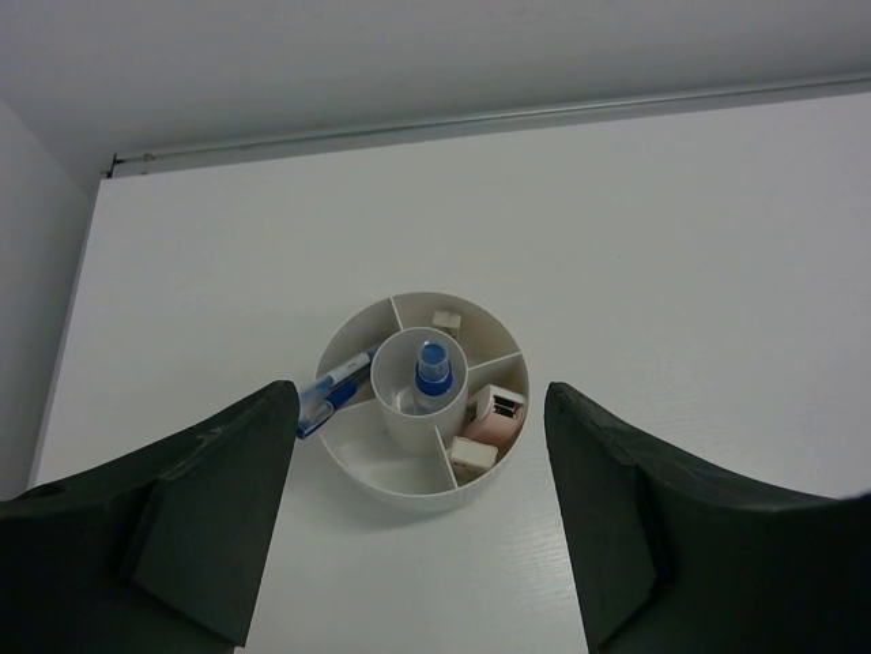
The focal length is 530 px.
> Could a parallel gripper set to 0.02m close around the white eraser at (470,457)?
No
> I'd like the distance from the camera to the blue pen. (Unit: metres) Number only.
0.338
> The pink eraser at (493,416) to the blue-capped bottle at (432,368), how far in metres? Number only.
0.073
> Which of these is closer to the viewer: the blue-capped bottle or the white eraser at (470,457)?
blue-capped bottle
